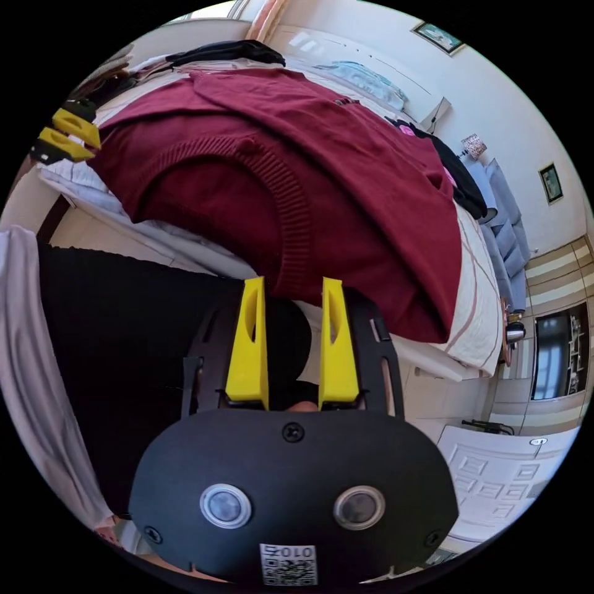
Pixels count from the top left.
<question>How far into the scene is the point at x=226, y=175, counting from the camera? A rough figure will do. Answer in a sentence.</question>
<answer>Looking through the camera, the point at x=226, y=175 is about 4 inches away.</answer>
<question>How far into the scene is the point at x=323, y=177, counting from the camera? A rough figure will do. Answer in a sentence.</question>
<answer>Looking through the camera, the point at x=323, y=177 is about 4 inches away.</answer>
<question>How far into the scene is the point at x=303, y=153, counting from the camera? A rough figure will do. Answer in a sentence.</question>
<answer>Looking through the camera, the point at x=303, y=153 is about 4 inches away.</answer>
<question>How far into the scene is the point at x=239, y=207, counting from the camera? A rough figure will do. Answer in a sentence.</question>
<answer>Looking through the camera, the point at x=239, y=207 is about 5 inches away.</answer>
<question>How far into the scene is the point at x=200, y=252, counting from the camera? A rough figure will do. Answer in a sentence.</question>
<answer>Looking through the camera, the point at x=200, y=252 is about 6 inches away.</answer>
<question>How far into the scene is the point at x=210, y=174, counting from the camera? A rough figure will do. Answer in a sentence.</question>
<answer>Looking through the camera, the point at x=210, y=174 is about 4 inches away.</answer>
